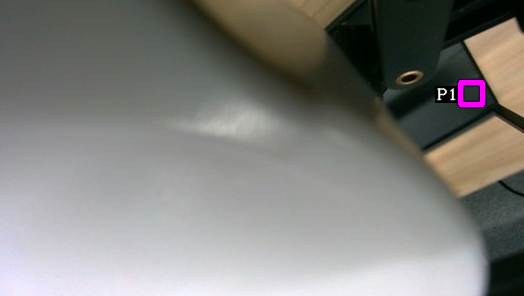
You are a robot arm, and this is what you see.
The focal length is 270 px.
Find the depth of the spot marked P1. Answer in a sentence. Looking through the camera, the spot marked P1 is about 0.299 metres away.
